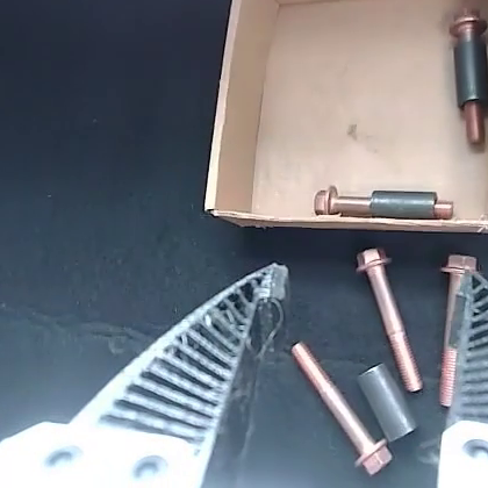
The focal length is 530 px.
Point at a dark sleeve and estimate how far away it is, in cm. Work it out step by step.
Position in the image: (387, 401)
Opposite edges: (372, 409), (402, 394)
Apparent span = √((402 − 372)² + (409 − 394)²) = 34 px
Real span ≈ 1.8 cm
Distance = focal length × real span ÷ apparent span = 530 × 1.8 ÷ 34 = 28.1 cm
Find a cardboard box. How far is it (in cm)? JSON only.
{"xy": [230, 93], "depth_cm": 30.2}
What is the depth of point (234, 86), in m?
0.306
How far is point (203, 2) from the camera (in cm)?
38.4
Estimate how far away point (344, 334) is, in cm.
29.8
